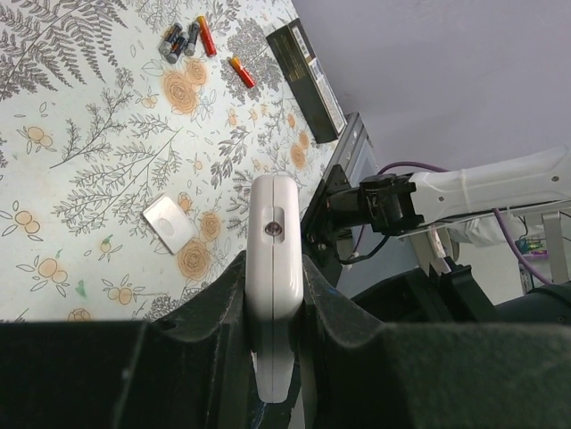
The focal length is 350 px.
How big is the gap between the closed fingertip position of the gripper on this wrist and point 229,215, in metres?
0.246

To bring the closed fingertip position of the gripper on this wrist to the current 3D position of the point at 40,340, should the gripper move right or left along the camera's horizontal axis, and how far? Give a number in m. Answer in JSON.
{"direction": "left", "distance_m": 0.021}

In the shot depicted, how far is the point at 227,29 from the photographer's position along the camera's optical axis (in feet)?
1.454

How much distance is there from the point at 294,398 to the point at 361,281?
0.276 m

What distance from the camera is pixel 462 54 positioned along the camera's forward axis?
616 millimetres

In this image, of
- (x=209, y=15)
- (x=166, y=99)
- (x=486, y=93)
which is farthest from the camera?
(x=486, y=93)

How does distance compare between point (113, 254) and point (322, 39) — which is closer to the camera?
point (113, 254)

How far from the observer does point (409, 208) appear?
1.555 feet

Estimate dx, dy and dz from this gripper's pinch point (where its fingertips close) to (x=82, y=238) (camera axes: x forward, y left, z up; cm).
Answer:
(10.8, 14.4, 0.3)

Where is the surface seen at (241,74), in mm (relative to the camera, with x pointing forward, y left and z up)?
(443, 47, 182)

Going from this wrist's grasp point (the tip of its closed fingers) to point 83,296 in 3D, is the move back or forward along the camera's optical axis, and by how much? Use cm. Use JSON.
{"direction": "forward", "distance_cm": 10.2}

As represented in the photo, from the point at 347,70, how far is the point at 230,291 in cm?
70.2

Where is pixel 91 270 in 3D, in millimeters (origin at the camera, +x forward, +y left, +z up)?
(259, 139, -39)

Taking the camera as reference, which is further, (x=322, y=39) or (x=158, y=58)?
(x=322, y=39)

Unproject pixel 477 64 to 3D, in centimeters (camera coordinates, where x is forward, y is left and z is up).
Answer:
(62.0, -35.7, 27.3)

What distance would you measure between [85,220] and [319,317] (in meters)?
0.240

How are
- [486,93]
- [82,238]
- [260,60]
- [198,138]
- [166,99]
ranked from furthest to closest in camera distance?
[486,93] > [260,60] > [198,138] > [166,99] > [82,238]

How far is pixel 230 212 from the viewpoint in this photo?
392 millimetres

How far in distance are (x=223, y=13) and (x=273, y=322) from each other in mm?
455

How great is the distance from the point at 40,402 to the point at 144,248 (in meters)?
0.285

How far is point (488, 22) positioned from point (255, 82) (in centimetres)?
41.7

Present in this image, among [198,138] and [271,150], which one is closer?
[198,138]

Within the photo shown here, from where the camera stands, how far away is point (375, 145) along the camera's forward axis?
796 millimetres

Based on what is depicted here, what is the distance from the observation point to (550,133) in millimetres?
655

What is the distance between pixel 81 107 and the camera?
0.273m

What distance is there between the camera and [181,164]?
0.347 meters

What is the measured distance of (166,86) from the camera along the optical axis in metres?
0.347
